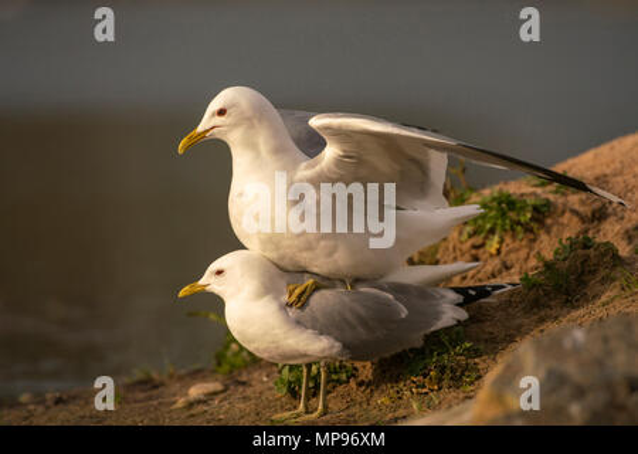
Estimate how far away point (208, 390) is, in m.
4.777
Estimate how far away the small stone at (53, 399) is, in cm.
518.4
